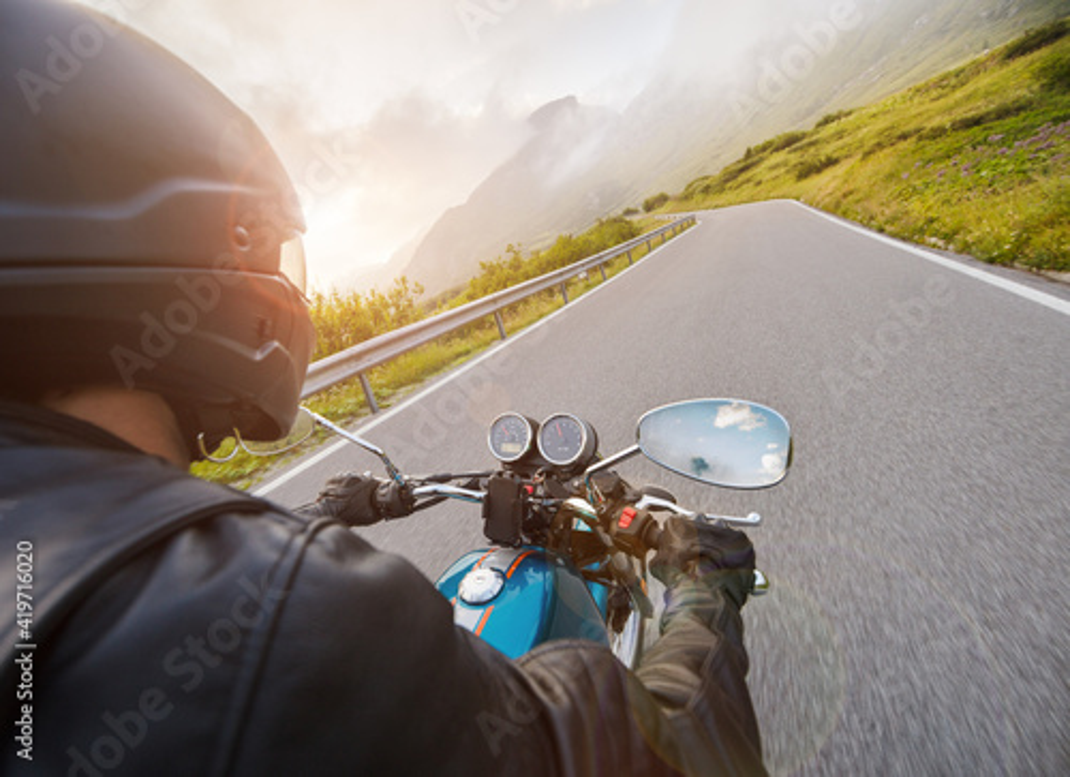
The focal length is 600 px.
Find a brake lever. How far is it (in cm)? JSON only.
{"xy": [696, 514], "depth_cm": 65.0}
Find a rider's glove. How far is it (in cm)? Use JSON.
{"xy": [705, 557], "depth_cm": 63.1}
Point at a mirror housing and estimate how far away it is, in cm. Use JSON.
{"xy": [717, 442], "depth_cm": 68.2}
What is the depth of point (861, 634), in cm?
76.6
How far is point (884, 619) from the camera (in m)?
0.776
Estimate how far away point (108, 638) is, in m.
0.341
